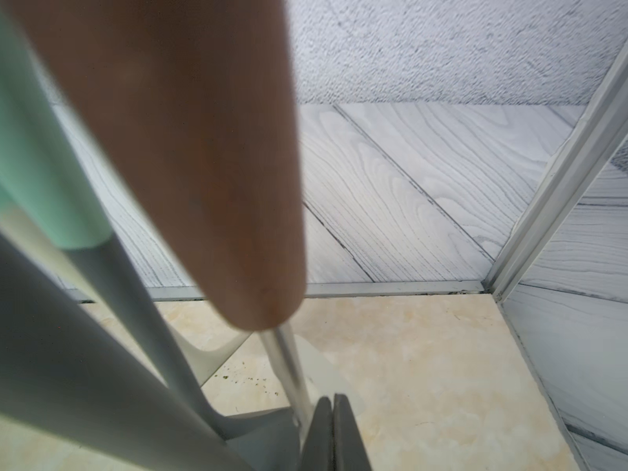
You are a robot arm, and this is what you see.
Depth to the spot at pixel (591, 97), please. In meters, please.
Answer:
0.247 meters
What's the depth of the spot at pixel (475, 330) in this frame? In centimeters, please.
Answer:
34.6 centimeters
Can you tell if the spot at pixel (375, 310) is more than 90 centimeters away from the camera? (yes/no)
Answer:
no
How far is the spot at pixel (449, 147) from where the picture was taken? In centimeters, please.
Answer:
29.0 centimeters
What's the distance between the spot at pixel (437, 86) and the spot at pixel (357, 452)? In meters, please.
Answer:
0.290 meters
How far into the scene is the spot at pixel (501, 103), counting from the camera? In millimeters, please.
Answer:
259 millimeters
